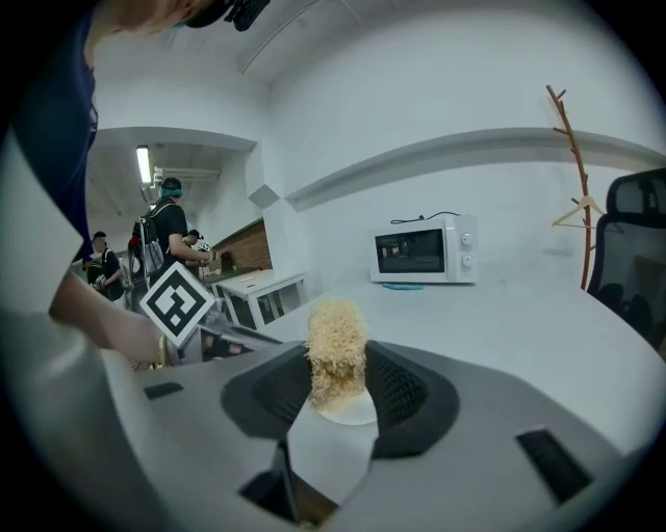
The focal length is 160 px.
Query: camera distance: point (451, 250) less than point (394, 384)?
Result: no
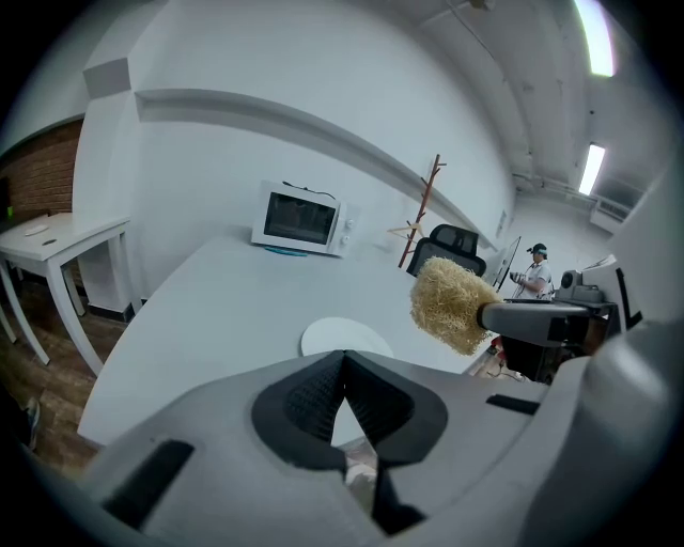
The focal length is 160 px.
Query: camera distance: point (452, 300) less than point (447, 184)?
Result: yes
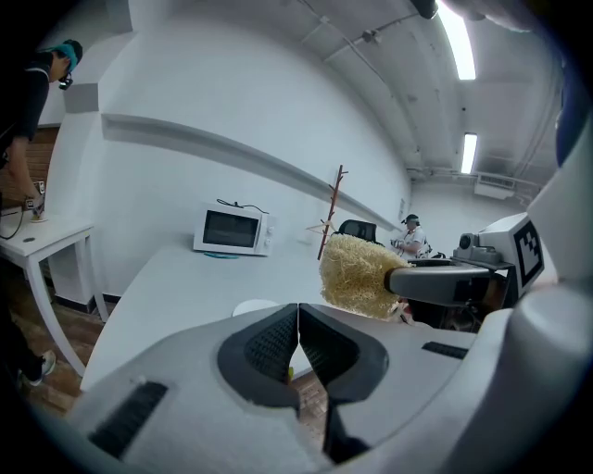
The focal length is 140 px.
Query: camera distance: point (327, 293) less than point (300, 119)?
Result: yes
